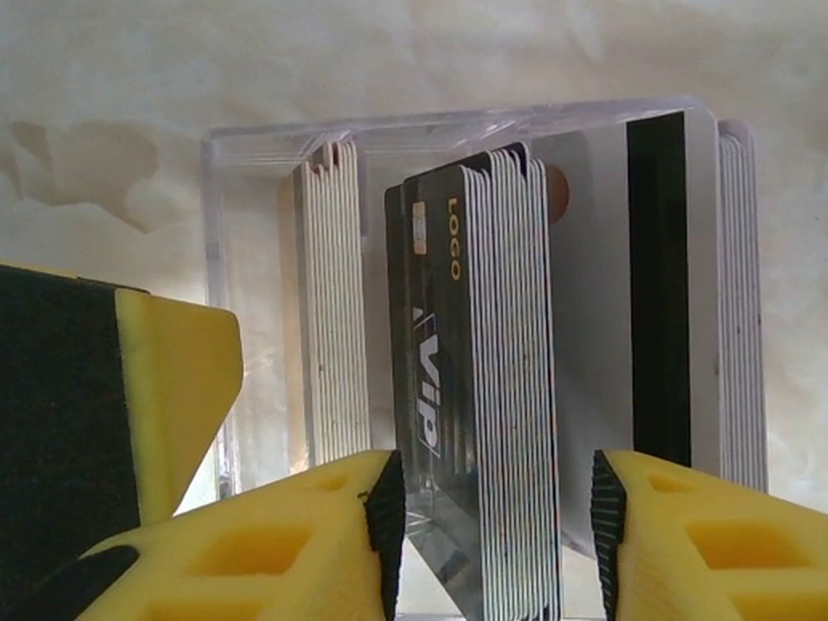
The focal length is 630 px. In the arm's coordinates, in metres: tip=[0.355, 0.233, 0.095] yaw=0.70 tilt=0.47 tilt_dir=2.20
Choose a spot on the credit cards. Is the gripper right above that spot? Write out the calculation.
Credit cards: pixel (481, 333)
Where the gripper would land: (496, 448)
Offset right in the picture ≈ -0.002 m
Offset up in the picture ≈ 0.020 m
Picture right, in the arm's axes = (cos(yaw), sin(yaw)) = (cos(0.70), sin(0.70)) = (0.765, 0.644)
Picture up, in the arm's axes = (-sin(yaw), cos(yaw)) = (-0.644, 0.765)
Move = offset right × picture right + offset up × picture up = -0.002 × (0.765, 0.644) + 0.020 × (-0.644, 0.765) = (-0.014, 0.014) m
Target = tip + move = (0.355, 0.233) + (-0.014, 0.014) = (0.341, 0.247) m
Length of the move = √((-0.014)² + 0.014²) = 0.01980 m
Lined up (within 0.02 m)? 0.01980 < 0.02, so yes
